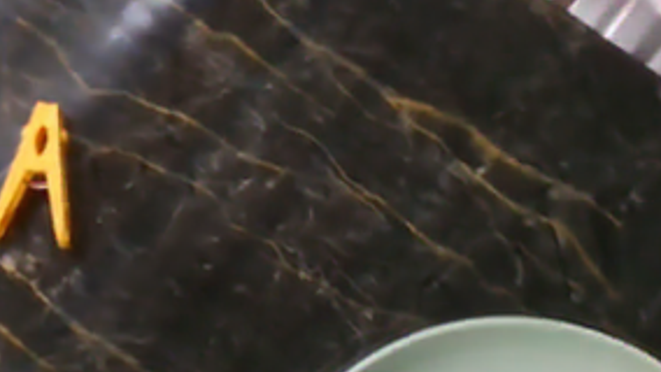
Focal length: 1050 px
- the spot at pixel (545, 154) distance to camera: 429 mm.
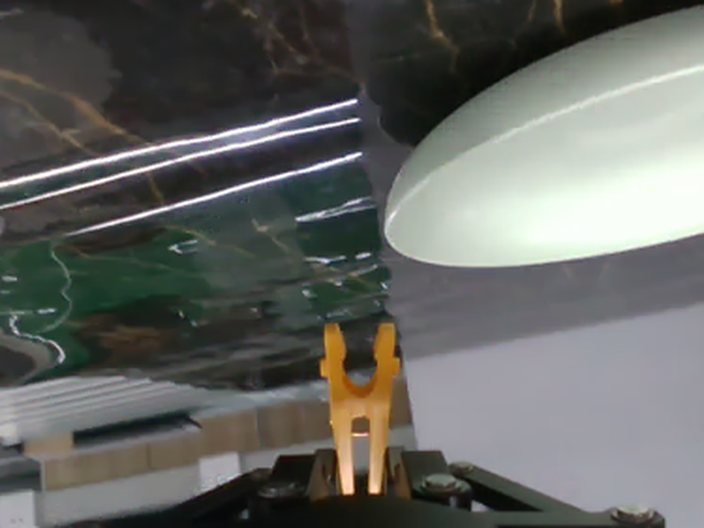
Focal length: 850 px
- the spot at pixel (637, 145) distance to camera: 335 mm.
